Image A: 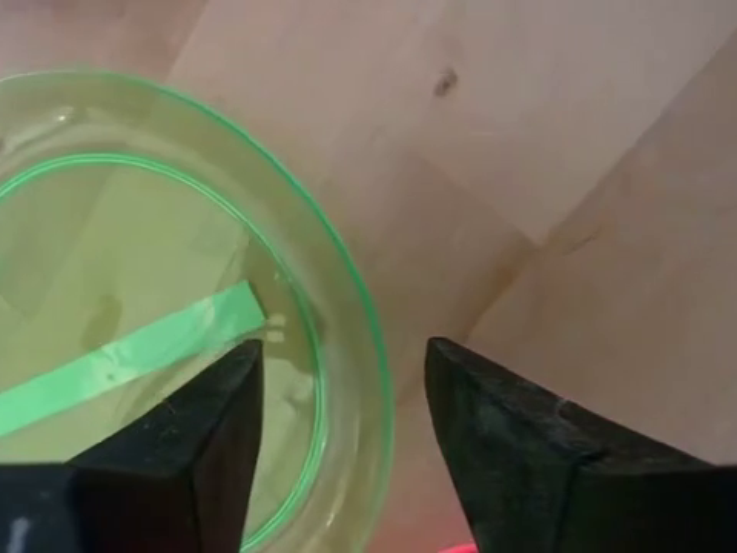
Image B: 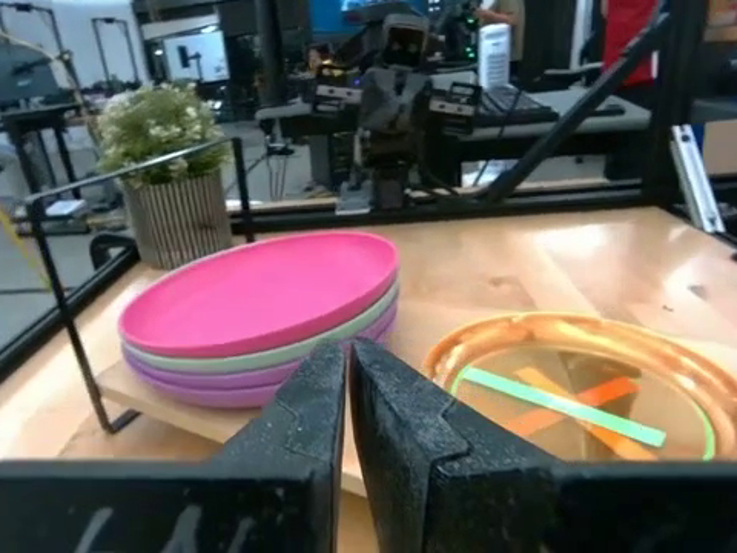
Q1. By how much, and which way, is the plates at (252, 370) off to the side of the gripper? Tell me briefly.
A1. Maybe 37 millimetres to the left.

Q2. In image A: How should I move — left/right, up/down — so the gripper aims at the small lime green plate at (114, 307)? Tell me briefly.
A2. Move 60 millimetres to the left and 4 millimetres up.

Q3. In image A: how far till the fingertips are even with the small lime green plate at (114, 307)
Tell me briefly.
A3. Close to 24 millimetres.

